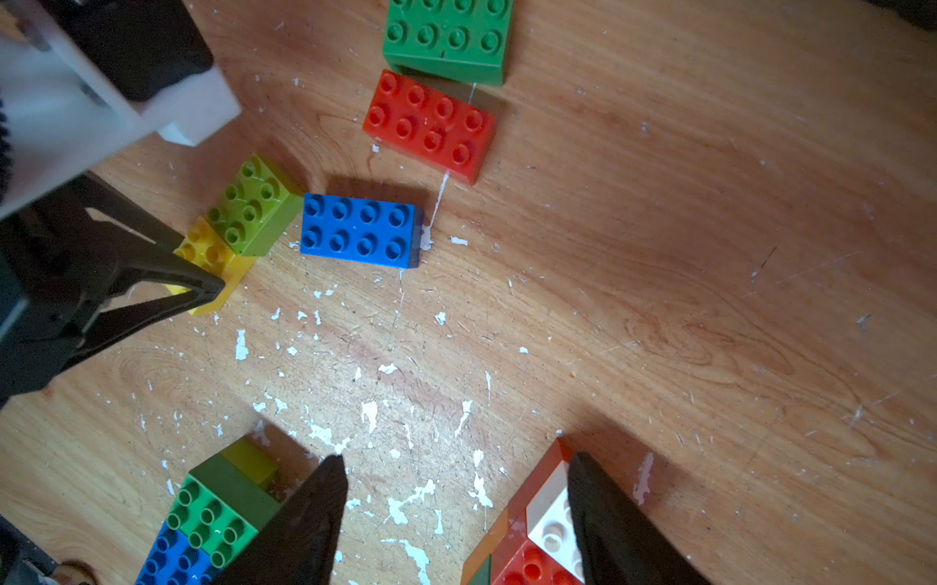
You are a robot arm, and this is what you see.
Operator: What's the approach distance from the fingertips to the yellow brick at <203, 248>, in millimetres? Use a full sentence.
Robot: In the pointing direction, the distance still to close between the jaws and the yellow brick at <203, 248> is 121 millimetres.
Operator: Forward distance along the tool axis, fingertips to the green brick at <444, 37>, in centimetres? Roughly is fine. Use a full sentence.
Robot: Projected onto the approach axis, the distance from the fingertips to the green brick at <444, 37> comes to 14 centimetres.
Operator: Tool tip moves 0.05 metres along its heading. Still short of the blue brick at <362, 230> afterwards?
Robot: yes
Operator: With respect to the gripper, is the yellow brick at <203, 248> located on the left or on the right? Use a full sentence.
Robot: To center on the yellow brick at <203, 248>, the arm must translate left.
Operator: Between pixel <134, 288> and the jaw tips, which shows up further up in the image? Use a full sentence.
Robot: Pixel <134, 288> is further up in the image.
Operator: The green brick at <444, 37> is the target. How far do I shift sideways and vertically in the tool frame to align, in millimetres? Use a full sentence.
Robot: To center the green brick at <444, 37> on the tool axis, the gripper moves 10 millimetres to the left and 119 millimetres up.
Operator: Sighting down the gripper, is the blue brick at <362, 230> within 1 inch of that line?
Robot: no
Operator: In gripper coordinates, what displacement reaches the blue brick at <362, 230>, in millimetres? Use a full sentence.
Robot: Measured from the fingertips in the tool frame, the blue brick at <362, 230> lies 55 millimetres to the left, 33 millimetres up and 111 millimetres forward.
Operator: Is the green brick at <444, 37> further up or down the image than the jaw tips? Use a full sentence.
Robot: In the image, the green brick at <444, 37> appears further up.
